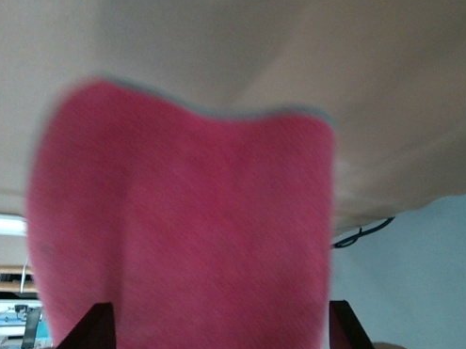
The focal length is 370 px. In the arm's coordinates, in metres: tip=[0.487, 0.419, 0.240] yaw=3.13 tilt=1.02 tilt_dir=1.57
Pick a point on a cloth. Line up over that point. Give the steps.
Cloth: at (183, 217)
Spot straight below the gripper: (223, 290)
Error right in the image ≈ -0.018 m
Error up in the image ≈ 0.008 m
Image right, in the arm's axes = (cos(yaw), sin(yaw)) = (cos(3.13), sin(3.13)) = (-1.000, 0.012)
Image up, in the arm's axes = (-sin(yaw), cos(yaw)) = (-0.012, -1.000)
Move = error right × image right + error up × image up = -0.018 × (-1.000, 0.012) + 0.008 × (-0.012, -1.000) = (0.018, -0.008) m
New position = tip + move = (0.487, 0.419) + (0.018, -0.008) = (0.505, 0.411) m
Length of the move = √(0.018² + (-0.008)²) = 0.01970 m
Already lined up (within 0.02 m)? 0.01970 < 0.02, so yes
